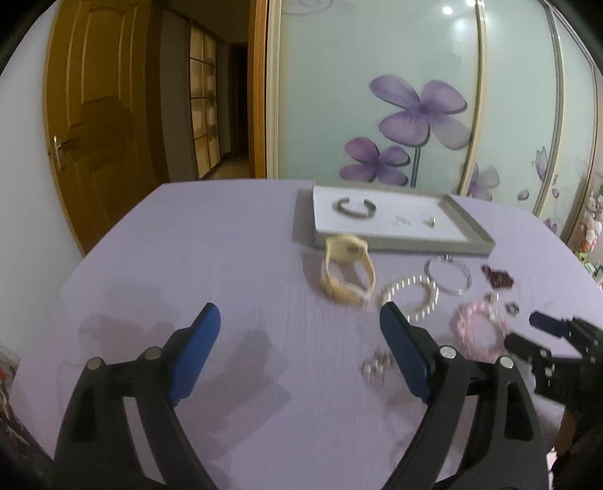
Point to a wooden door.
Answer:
(94,124)

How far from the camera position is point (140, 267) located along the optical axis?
0.819ft

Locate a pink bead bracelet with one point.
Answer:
[479,332]

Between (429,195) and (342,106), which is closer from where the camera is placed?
(429,195)

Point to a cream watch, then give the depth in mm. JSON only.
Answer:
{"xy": [347, 271], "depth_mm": 260}

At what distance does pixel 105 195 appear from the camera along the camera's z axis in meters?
0.914

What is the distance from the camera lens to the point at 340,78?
0.616m

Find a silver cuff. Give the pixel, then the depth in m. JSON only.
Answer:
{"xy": [356, 209], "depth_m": 0.385}

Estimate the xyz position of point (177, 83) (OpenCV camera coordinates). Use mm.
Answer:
(-1180, -1557, 1575)

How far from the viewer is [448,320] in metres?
0.198

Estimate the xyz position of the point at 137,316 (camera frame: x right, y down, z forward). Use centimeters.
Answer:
(-17.0, 7.3, 18.9)

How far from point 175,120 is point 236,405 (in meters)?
2.348

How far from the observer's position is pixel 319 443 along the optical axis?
0.375ft

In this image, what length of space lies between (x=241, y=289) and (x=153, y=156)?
167.8 cm

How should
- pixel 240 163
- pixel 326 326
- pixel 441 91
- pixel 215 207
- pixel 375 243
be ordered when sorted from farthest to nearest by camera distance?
pixel 240 163
pixel 441 91
pixel 215 207
pixel 375 243
pixel 326 326

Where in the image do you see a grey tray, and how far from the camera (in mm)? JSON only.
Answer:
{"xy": [471, 230], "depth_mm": 334}

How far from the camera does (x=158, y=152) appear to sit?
1.422 m

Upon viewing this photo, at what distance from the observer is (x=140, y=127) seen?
112.0 cm

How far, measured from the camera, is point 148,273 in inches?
9.56

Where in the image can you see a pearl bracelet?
(413, 292)

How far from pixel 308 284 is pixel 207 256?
0.132m

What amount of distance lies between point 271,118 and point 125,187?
1058 mm

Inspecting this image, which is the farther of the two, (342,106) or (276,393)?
(342,106)
